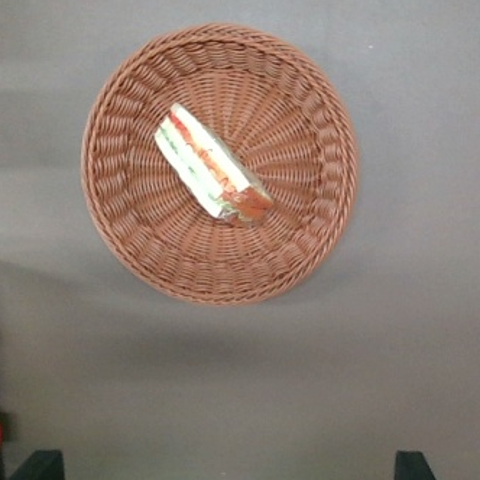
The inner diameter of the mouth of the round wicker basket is 275 millimetres.
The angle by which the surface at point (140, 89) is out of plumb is 34°.
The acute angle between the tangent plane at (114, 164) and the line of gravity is 36°.
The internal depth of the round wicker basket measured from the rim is 43 millimetres.
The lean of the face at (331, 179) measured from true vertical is 34°.
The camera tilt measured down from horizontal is 79°.
